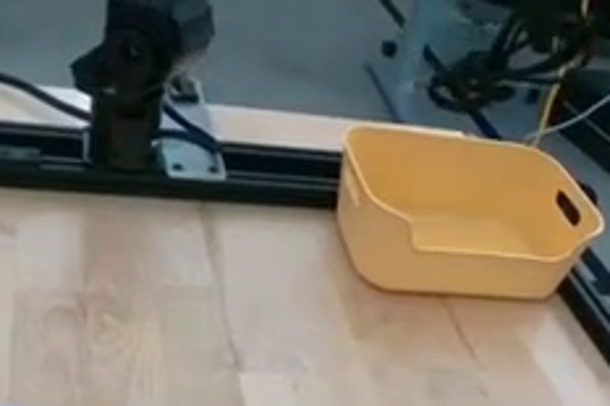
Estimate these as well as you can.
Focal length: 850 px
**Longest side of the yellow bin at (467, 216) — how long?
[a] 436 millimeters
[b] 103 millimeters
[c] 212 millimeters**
[c]

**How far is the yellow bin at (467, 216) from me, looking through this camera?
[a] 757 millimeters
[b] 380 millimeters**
[a]

